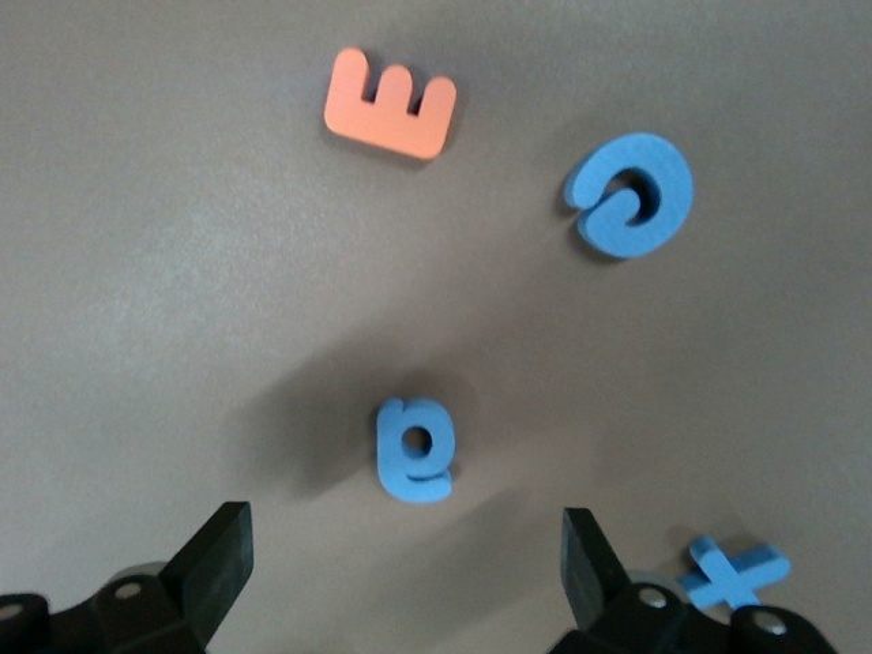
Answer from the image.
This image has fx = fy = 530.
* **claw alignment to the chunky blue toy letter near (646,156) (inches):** right: 2.6, then up: 4.4
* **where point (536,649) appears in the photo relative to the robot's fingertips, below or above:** below
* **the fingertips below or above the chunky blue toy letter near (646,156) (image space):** below
